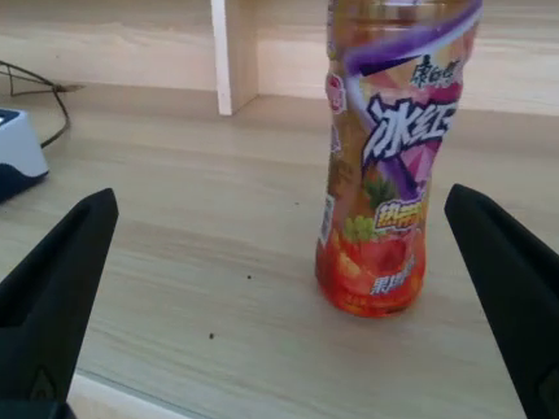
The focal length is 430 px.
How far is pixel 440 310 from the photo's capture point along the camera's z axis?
26.3 cm

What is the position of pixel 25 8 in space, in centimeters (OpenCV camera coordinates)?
(-44.1, -34.9, 71.1)

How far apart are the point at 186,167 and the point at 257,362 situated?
0.257 m

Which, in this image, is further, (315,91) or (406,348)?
(315,91)

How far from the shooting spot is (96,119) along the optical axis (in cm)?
58.0

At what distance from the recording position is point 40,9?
27.61 inches

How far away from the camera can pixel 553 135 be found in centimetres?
47.4

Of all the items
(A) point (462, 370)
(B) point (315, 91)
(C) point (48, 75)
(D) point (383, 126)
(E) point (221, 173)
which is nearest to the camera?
(D) point (383, 126)

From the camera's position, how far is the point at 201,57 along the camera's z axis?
0.647 m

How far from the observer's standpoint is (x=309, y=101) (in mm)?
603

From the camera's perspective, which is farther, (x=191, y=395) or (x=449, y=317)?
(x=449, y=317)

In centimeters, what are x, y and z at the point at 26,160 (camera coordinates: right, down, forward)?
(-24.6, -4.8, 39.8)

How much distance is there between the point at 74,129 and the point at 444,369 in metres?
0.522

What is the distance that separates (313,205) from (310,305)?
12.0 cm

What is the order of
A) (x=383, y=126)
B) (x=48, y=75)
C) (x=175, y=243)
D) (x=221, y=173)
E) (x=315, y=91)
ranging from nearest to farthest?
(x=383, y=126) < (x=175, y=243) < (x=221, y=173) < (x=315, y=91) < (x=48, y=75)

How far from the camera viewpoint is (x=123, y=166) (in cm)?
44.3

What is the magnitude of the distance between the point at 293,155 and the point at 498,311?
0.368 m

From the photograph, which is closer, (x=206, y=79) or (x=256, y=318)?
(x=256, y=318)

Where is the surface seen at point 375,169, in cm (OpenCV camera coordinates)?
(4.4, -1.9, 20.1)

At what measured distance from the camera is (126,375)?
0.224 metres

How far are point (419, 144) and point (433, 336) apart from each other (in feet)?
0.384

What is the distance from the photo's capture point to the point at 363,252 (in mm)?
228

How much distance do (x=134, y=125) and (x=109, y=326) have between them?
36.4 centimetres
